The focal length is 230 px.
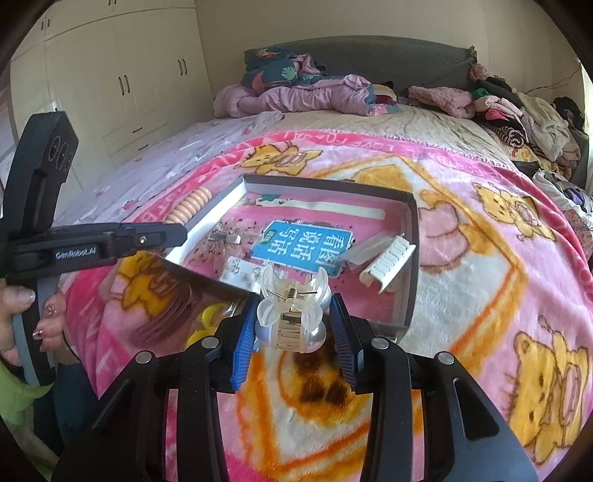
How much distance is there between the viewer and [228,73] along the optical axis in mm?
2069

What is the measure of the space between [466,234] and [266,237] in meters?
0.304

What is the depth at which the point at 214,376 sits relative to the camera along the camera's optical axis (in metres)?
0.066

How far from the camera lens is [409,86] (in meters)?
1.307

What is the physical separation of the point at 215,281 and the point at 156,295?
0.116 m

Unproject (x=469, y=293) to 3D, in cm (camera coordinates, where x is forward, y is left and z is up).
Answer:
(20.2, -20.3, -5.7)

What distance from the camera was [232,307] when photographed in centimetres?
22.4

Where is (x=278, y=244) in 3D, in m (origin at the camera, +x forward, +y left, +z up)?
(0.301, 0.020, -0.001)

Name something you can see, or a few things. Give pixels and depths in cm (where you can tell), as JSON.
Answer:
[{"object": "purple comb clip", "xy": [163, 323], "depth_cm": 22.6}, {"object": "white clip", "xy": [389, 260], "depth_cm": 21.5}, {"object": "wardrobe", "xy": [122, 74]}, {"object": "box", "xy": [411, 260], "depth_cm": 22.5}, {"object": "blue card", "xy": [300, 247], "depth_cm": 29.3}]

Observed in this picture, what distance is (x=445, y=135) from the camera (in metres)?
0.697

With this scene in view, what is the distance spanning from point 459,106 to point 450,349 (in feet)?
5.175

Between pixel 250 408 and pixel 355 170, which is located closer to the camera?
pixel 250 408

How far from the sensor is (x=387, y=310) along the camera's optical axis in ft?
0.694

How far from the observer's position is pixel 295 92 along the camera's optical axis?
1152 millimetres

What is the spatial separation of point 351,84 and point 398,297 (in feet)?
3.927

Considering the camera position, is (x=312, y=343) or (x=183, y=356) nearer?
(x=183, y=356)

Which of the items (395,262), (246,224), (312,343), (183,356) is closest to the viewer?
(183,356)

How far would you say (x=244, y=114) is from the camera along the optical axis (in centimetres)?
133.9
